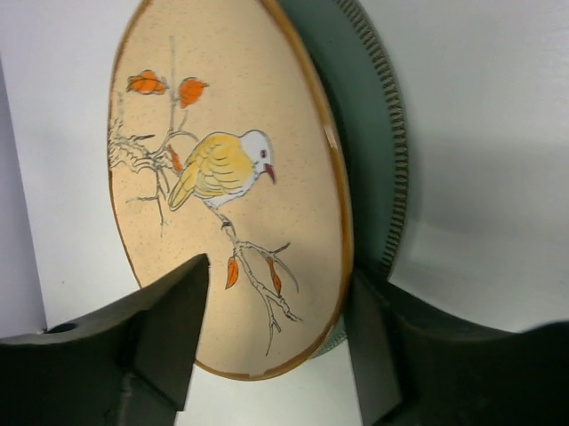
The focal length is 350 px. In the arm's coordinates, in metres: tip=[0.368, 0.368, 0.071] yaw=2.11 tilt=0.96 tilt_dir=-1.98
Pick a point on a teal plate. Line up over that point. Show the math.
Teal plate: pixel (374, 150)
Spot straight below the gripper: (296, 253)
Gap right in the picture ~ 0.036 m
Gap up in the picture ~ 0.045 m
Picture right, in the arm's axes = (cos(yaw), sin(yaw)) = (cos(2.11), sin(2.11)) = (-0.513, 0.858)
Picture up, in the arm's axes = (-sin(yaw), cos(yaw)) = (-0.858, -0.513)
Move = gap right * picture right + gap up * picture up = 0.036 * (-0.513, 0.858) + 0.045 * (-0.858, -0.513) = (-0.057, 0.008) m
Goal = tip + move = (0.368, 0.368) + (-0.057, 0.008) = (0.311, 0.376) m
Distance to move = sqrt((-0.057)**2 + 0.008**2) = 0.058 m
Already lined up (within 0.02 m)? 0.058 >= 0.02, so no
